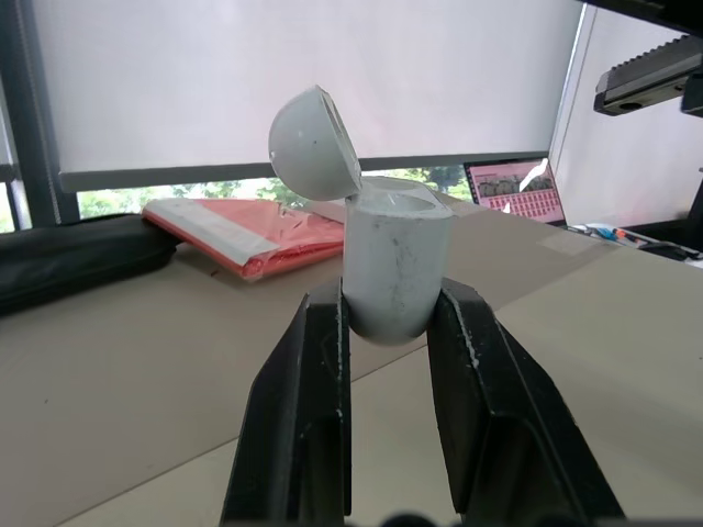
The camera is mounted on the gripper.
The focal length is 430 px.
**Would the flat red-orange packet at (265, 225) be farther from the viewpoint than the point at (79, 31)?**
no

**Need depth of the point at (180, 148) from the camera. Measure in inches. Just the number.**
28.1

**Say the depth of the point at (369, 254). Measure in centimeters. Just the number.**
8.3

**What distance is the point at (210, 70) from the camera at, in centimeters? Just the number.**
70.3

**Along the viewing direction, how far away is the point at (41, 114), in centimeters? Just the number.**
57.9

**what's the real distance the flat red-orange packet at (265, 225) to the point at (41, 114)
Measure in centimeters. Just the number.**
38.1

